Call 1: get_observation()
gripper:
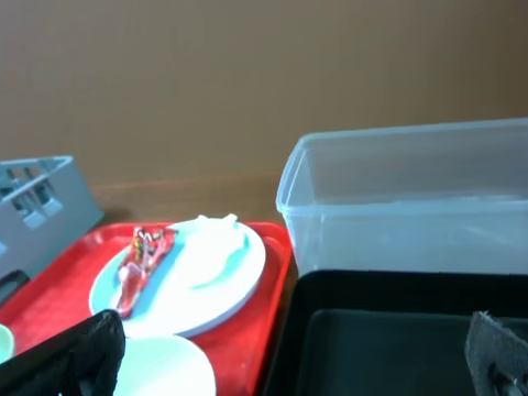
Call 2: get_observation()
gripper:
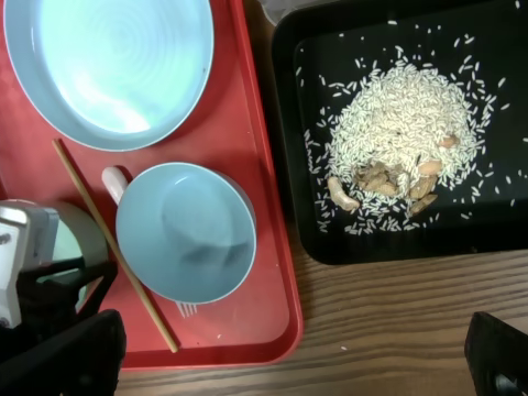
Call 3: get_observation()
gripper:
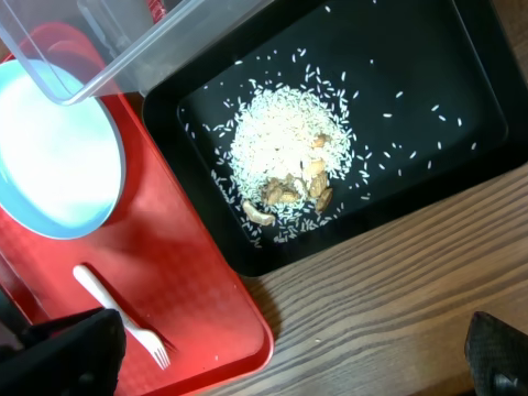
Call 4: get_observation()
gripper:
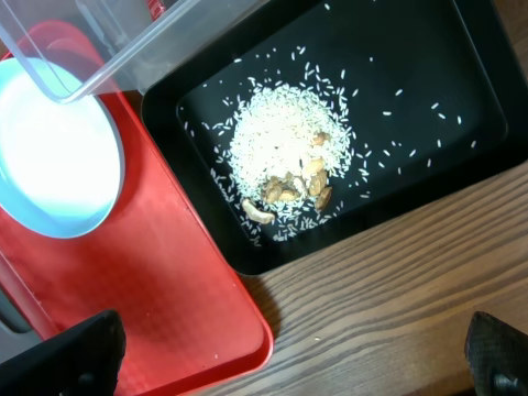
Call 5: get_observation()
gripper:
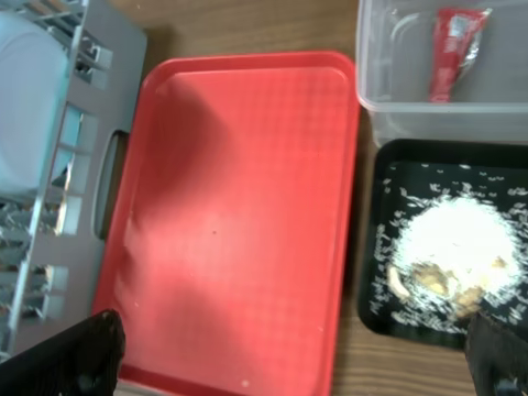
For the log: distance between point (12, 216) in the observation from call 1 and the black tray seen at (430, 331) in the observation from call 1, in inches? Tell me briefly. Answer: Straight line: 18.3 inches.
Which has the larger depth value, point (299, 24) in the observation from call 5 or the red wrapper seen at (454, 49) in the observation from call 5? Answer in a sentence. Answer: Point (299, 24) in the observation from call 5, it's more distant.
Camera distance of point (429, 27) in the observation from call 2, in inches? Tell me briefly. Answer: Somewhere near 10.0 inches.
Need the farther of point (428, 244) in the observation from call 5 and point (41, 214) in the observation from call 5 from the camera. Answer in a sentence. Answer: My answer is point (41, 214) in the observation from call 5.
